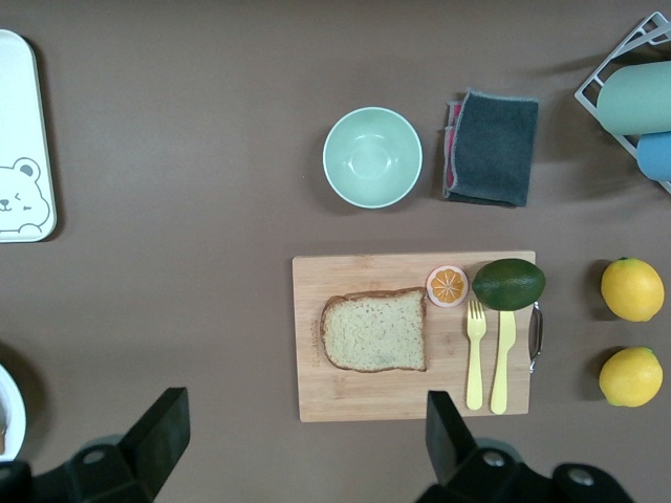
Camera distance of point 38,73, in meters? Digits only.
0.529
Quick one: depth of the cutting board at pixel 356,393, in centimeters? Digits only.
57.6
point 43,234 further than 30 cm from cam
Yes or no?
Yes
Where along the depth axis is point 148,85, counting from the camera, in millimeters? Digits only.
531
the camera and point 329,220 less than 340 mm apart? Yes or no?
No
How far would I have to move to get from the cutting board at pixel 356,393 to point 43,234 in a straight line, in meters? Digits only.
0.484
